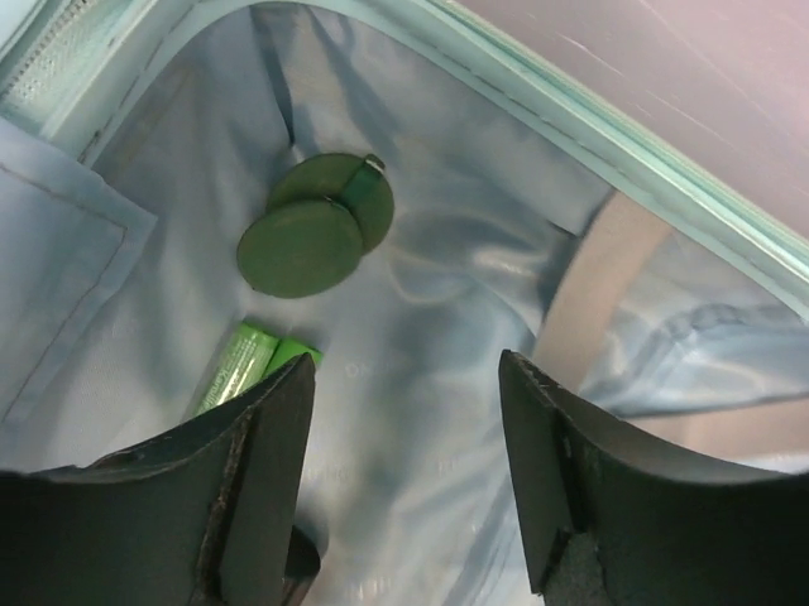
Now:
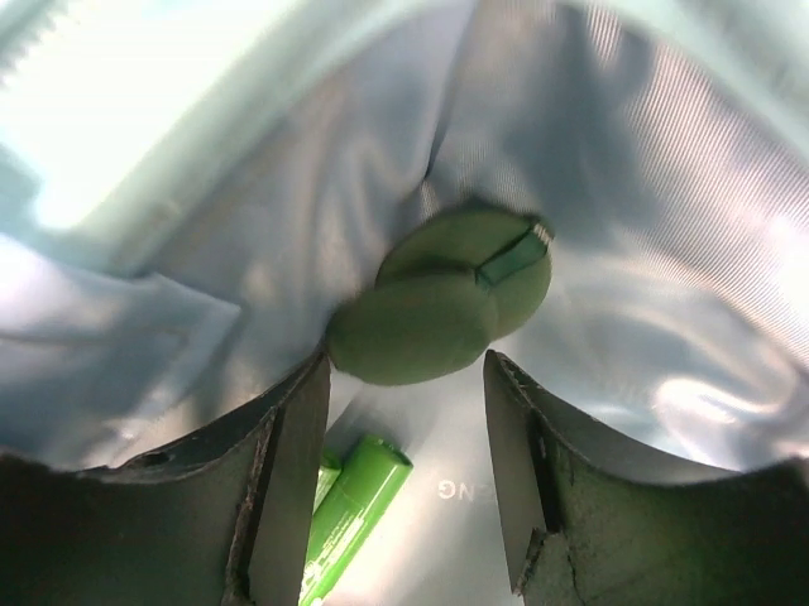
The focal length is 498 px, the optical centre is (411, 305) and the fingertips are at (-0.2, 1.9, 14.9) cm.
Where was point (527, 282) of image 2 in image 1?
[376, 202]
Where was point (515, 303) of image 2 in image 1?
[372, 220]
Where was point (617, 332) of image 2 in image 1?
[442, 226]
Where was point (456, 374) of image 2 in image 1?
[345, 281]
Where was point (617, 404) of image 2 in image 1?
[449, 275]
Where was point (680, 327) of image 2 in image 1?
[476, 211]
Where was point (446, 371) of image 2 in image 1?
[335, 280]
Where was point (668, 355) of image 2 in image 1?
[474, 233]
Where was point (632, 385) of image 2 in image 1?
[455, 258]
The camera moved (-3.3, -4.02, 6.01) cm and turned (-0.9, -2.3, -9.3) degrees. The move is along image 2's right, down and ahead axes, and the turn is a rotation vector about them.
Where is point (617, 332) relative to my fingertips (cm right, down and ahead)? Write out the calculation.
In image 1: (442, 226)
Lens distortion: small
Corrected for the turn = (442, 226) rotated by (0.9, 2.3, 9.3) degrees = (475, 225)
Disparity in x = 475 - 617 = -142 px
Pixels from centre = 475 - 411 = 64 px
Depth = (focal length * move right - pixels from centre * move ahead) / disparity = (498 * (-3.3) - 64 * 6.01) / (-142) = (-1643.4 - 384.64) / (-142) = -2028.04 / (-142) = 14.3 cm
Right of the camera = (x - centre x) * depth / focal length = (617 - 411) * 14.3 / 498 = 5.9 cm
Down from the camera = (y - centre y) * depth / focal length = (332 - 305) * 14.3 / 498 = 0.8 cm
From the fingertips = (right, down, depth) - fingertips = (5.9, 0.8, 14.3) - (-0.2, 1.9, 14.9) = (6.1, -1.1, -0.6) cm
Would the fingertips close on that exact spot? no
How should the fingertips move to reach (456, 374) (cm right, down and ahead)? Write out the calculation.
In image 1: (345, 281)
Lens distortion: small
Corrected for the turn = (345, 281) rotated by (0.9, 2.3, 9.3) degrees = (370, 265)
Disparity in y = 265 - 374 = -109 px
Pixels from centre = 265 - 305 = -40 px
Depth = (focal length * move down - pixels from centre * move ahead) / disparity = (498 * (-4.02) - (-40) * 6.01) / (-109) = (-2001.96 - (-240.4)) / (-109) = -1761.56 / (-109) = 16.2 cm
Right of the camera = (x - centre x) * depth / focal length = (456 - 411) * 16.2 / 498 = 1.5 cm
Down from the camera = (y - centre y) * depth / focal length = (374 - 305) * 16.2 / 498 = 2.2 cm
From the fingertips = (right, down, depth) - fingertips = (1.5, 2.2, 16.2) - (-0.2, 1.9, 14.9) = (1.7, 0.3, 1.3) cm
Would the fingertips close on that exact spot? maybe
